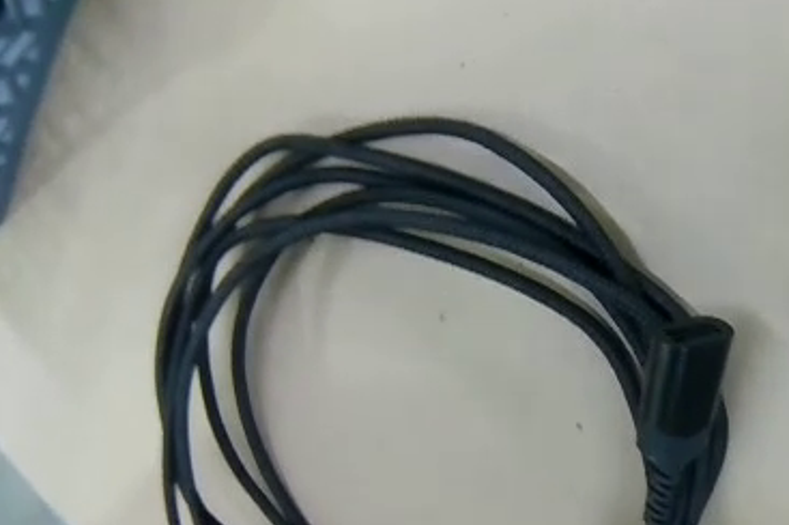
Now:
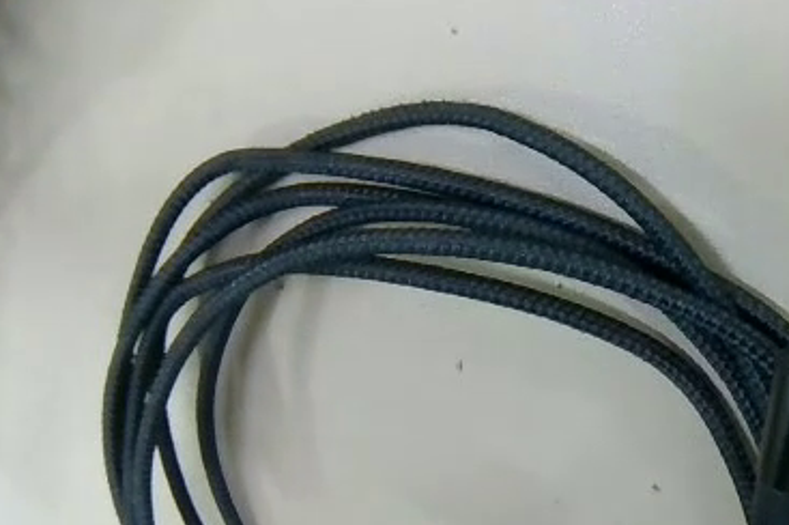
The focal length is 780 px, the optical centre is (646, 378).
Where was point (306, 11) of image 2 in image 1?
[352, 35]
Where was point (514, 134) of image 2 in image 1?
[496, 148]
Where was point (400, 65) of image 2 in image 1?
[419, 86]
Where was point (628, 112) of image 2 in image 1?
[581, 141]
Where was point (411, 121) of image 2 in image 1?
[422, 130]
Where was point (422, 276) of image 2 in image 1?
[420, 246]
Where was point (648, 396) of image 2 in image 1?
[578, 354]
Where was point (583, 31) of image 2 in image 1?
[554, 77]
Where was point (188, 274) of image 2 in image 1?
[239, 225]
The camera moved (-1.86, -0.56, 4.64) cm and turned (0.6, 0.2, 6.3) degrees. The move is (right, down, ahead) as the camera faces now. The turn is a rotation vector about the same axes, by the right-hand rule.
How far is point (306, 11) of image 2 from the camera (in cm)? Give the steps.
Same point in image 1: (352, 35)
Lens distortion: too large to triangulate
Estimated depth ≈ 12.9 cm
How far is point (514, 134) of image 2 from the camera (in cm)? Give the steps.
Same point in image 1: (496, 148)
Lens distortion: too large to triangulate
Estimated depth ≈ 12.9 cm
